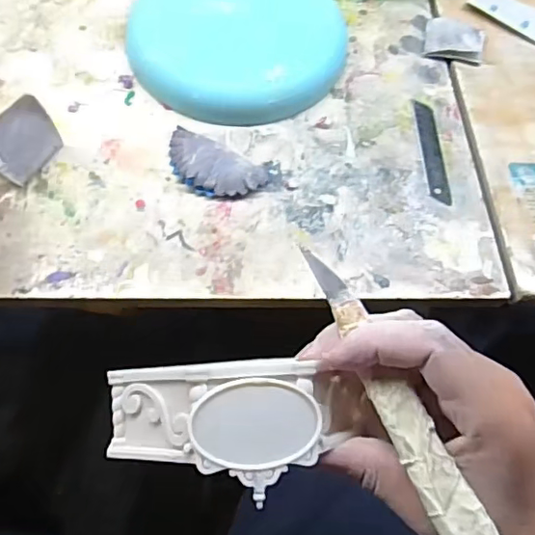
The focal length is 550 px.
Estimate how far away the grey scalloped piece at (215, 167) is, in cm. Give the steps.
Edge pixels: (171, 136), (270, 185)
Actual size ≈ 8.2 cm
Apparent size = √((270 - 171)² + (185 - 136)²) = 110 px
Depth = focal length · actual size / apparent size = 550 · 8.2 / 110 = 41.0 cm
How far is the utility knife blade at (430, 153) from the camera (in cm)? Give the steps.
Edge pixels: (420, 102), (442, 204)
Actual size ≈ 8.2 cm
Apparent size = √((442 - 420)² + (204 - 102)²) = 104 px
Depth = focal length · actual size / apparent size = 550 · 8.2 / 104 = 43.4 cm
